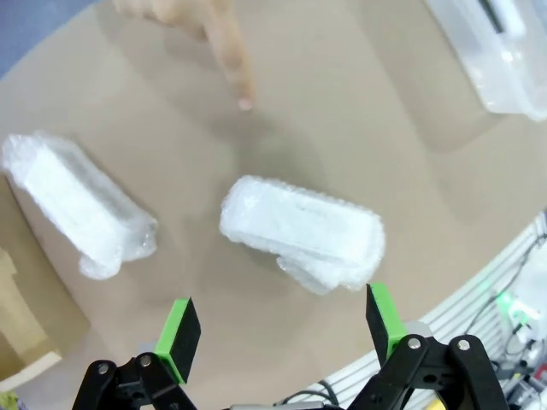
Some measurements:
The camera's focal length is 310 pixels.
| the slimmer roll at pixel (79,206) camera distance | 248mm. |
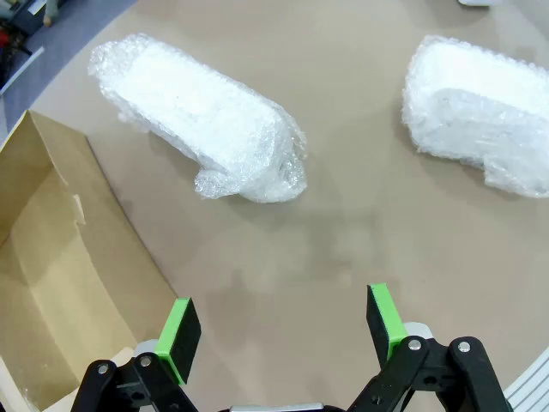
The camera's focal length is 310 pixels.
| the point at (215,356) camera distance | 248mm. |
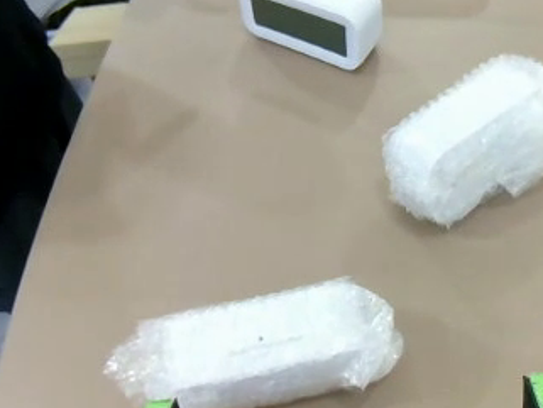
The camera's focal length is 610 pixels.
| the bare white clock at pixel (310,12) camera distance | 547mm. |
